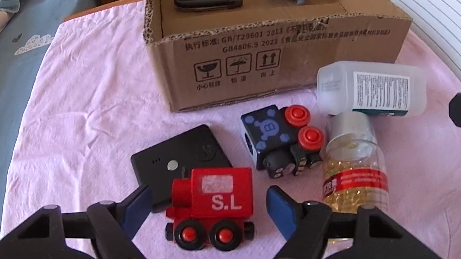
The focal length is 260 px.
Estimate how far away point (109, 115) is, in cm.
23.0
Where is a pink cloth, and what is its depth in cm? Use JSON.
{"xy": [96, 107], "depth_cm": 23.6}
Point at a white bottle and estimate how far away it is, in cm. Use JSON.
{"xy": [368, 87], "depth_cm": 15.9}
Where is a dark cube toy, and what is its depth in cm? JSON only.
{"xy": [279, 139], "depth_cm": 17.1}
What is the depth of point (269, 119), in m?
0.181
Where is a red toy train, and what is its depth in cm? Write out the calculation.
Location: (210, 211)
Edge pixels: (166, 209), (253, 209)
Apparent span = 253 - 166 = 87 px
Real span ~ 4.8 cm
Depth = focal length * real span / apparent span = 260 * 4.8 / 87 = 14.3 cm
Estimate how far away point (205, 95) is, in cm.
21.2
